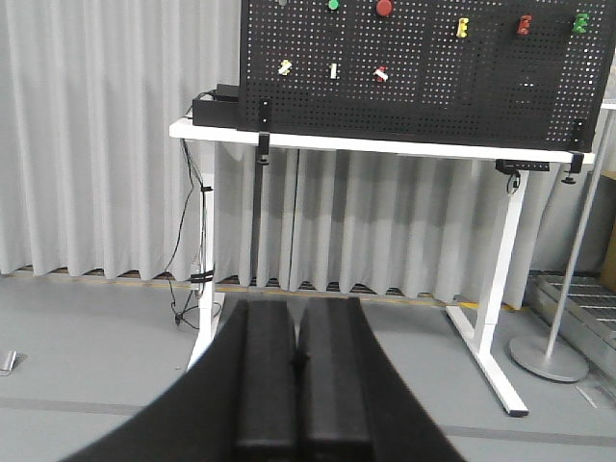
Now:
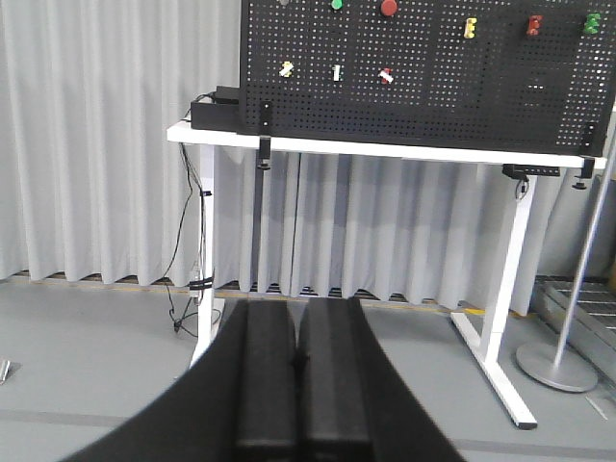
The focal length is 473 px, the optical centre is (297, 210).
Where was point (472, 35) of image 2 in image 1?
[464, 34]
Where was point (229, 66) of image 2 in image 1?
[229, 65]
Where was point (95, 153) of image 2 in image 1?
[98, 150]
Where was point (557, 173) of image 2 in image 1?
[547, 168]
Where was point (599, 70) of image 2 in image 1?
[587, 68]
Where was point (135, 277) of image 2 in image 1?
[137, 272]
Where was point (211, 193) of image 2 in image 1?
[211, 189]
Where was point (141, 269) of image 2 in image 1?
[142, 264]
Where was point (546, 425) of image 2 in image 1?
[537, 413]
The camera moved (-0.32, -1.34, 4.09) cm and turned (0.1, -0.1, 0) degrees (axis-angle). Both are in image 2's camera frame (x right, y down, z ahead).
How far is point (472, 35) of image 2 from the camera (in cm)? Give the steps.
In image 1: (464, 34)
Lens distortion: small
Corrected for the turn = (464, 34) rotated by (-0.1, 0.1, 0) degrees = (465, 35)
Shift in x = 465 - 472 = -7 px, too small to triangulate
Depth: about 119.1 cm
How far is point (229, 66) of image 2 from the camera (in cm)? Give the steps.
In image 1: (229, 65)
Lens distortion: small
Corrected for the turn = (229, 65) rotated by (-0.1, 0.1, 0) degrees = (230, 66)
Shift in x = 230 - 229 = 1 px, too small to triangulate
Depth: about 183.2 cm
